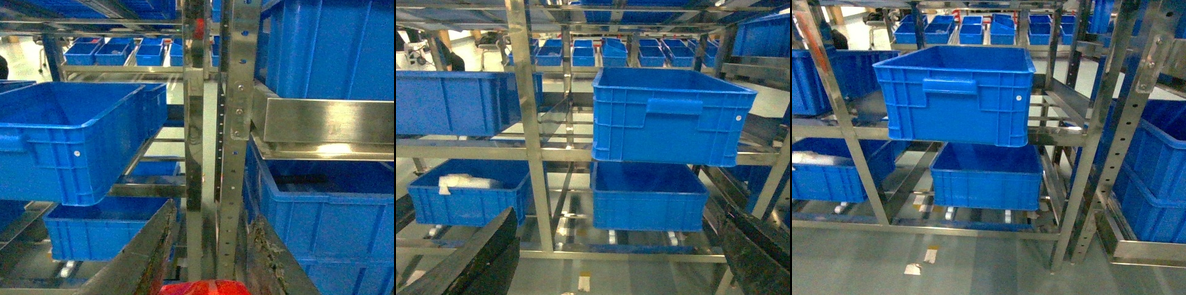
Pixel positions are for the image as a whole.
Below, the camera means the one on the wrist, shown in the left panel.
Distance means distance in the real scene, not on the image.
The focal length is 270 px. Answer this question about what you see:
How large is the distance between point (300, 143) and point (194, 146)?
21.6 cm

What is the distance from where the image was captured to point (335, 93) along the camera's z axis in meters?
0.406

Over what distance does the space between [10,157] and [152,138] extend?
0.524 m

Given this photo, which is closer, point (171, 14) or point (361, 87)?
point (361, 87)

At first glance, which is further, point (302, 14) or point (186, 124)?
point (186, 124)

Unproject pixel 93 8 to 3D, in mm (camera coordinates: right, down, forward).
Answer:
(-218, -294, 587)

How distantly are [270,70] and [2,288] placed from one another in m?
0.972

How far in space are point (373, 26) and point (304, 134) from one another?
0.171m

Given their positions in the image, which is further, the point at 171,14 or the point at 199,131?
the point at 171,14

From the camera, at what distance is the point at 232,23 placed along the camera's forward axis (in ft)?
1.579

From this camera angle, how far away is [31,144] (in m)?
0.469

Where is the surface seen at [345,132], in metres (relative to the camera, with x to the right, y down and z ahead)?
(0.230, -0.023, 0.414)

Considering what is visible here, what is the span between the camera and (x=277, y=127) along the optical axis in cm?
41.9

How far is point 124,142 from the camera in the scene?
2.204 ft

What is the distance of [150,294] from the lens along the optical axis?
0.062 m

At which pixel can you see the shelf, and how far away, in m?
[236,88], 0.534 m

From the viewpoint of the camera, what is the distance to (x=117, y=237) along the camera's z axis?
87.9 centimetres

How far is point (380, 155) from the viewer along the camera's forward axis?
43.2 centimetres
